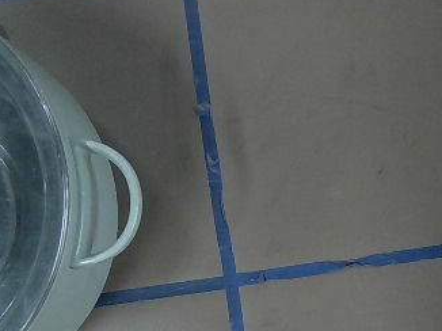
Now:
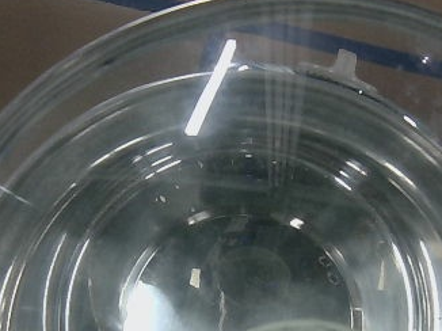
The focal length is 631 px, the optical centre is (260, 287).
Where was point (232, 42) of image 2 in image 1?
out of view
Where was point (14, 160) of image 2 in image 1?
out of view
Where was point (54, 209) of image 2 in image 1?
out of view
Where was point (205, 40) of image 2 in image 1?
out of view
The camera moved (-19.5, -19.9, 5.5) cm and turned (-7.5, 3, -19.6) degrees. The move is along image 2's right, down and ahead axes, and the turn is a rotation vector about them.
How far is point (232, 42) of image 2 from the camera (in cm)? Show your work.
Same point in image 1: out of view, so can't triangulate
Depth ≈ 20.1 cm
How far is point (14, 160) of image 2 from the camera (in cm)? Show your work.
Same point in image 1: out of view, so can't triangulate
Depth ≈ 19.4 cm
